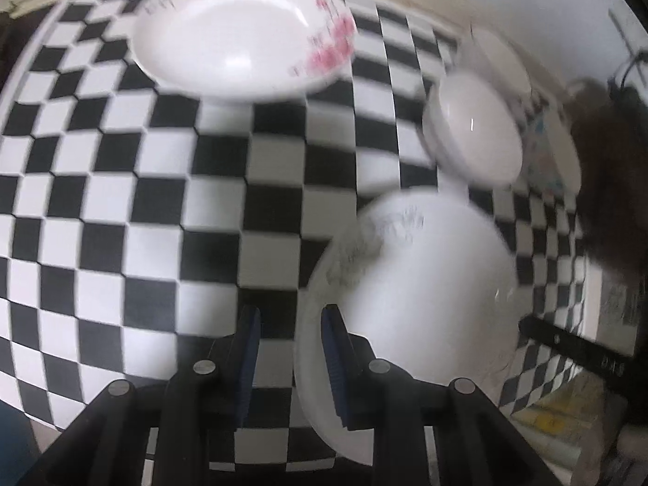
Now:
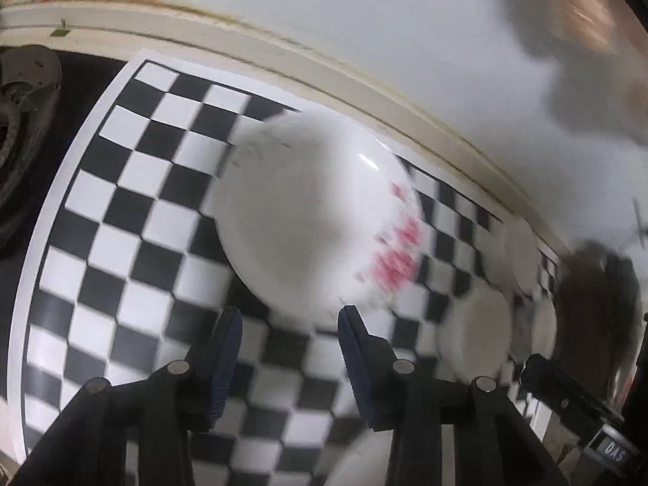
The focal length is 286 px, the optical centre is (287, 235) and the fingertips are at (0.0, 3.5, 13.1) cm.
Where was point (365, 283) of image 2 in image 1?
[303, 74]
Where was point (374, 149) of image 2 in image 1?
out of view
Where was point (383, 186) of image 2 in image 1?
[308, 3]
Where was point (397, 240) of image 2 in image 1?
[331, 37]
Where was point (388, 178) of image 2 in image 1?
out of view
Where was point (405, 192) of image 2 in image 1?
[331, 2]
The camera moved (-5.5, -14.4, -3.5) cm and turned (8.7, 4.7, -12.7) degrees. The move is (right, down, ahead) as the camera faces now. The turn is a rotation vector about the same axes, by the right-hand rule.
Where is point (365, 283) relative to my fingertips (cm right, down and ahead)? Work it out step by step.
Same point in image 1: (303, 74)
Lens distortion: too large to triangulate
Depth ≈ 26.9 cm
Right of the camera ≈ 7.6 cm
Down from the camera ≈ 4.6 cm
Offset = (right, down, depth) - fingertips = (7.6, 4.6, 26.9) - (0.0, 3.5, 13.1) = (7.6, 1.1, 13.8) cm
Between the fingers? no
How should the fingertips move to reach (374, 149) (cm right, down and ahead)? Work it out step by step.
Same point in image 1: out of view, so can't triangulate
Depth ≈ 28.9 cm
Right of the camera ≈ 9.4 cm
Down from the camera ≈ -9.3 cm
Offset = (right, down, depth) - fingertips = (9.4, -9.3, 28.9) - (0.0, 3.5, 13.1) = (9.4, -12.8, 15.8) cm
Between the fingers? no
